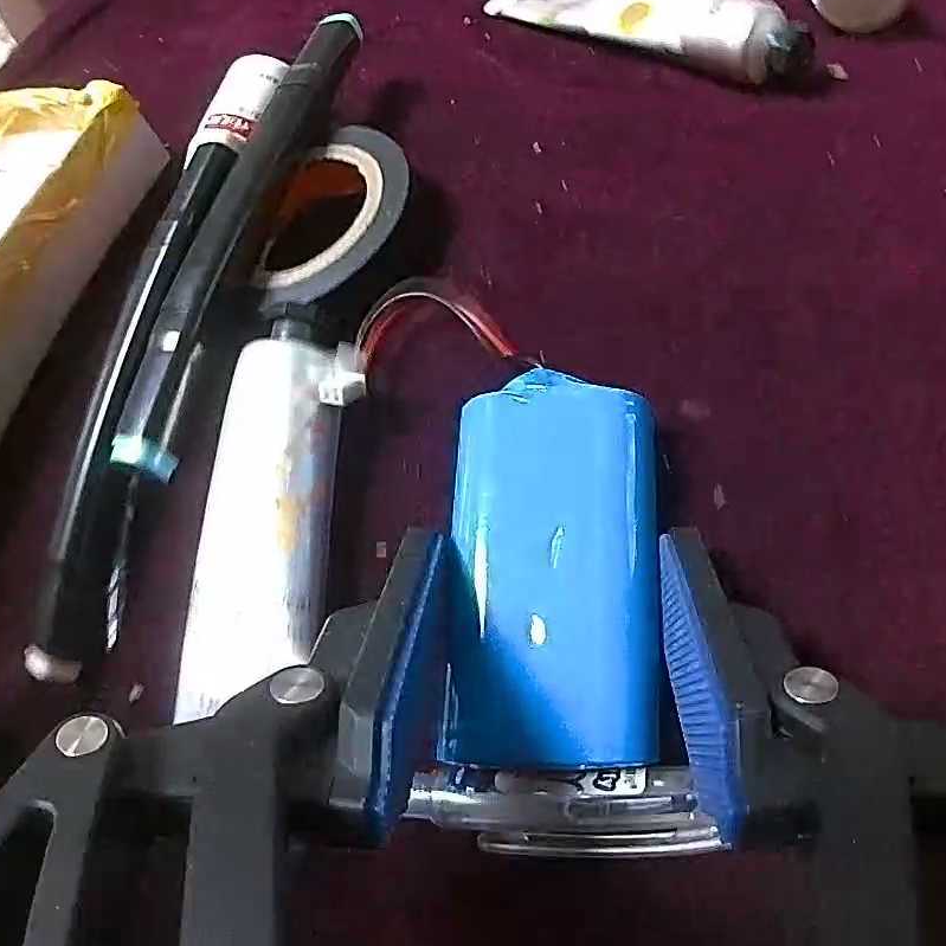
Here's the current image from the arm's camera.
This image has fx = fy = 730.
(1) Please work out how wide the blue battery pack near column 553, row 491 is. [cm] Leave out the unit.
Solution: 3.2
(2) From the tape roll near column 362, row 160, how far is the blue battery pack near column 553, row 491 in cm? Leave out the unit.
Solution: 10.4
(3) Estimate the camera's range to the tape roll near column 362, row 160. [cm] Leave out the unit.
Solution: 17.5
